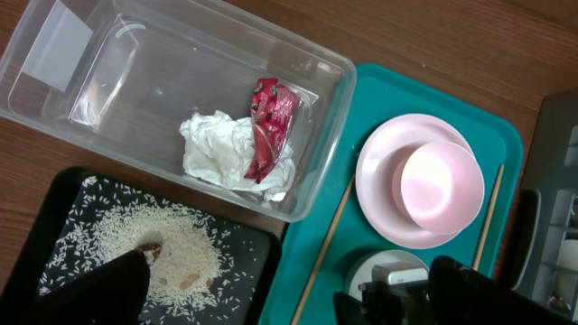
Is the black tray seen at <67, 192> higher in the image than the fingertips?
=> yes
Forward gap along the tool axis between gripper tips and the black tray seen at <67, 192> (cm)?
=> 22.9
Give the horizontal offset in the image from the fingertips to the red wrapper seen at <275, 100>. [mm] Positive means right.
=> -17
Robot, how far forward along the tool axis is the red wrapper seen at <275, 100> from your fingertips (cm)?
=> 28.5
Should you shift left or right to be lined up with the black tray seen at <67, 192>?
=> left
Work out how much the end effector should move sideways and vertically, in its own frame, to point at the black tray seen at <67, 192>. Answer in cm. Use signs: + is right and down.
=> -27.0, 11.5
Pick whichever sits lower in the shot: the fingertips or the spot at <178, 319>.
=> the spot at <178, 319>
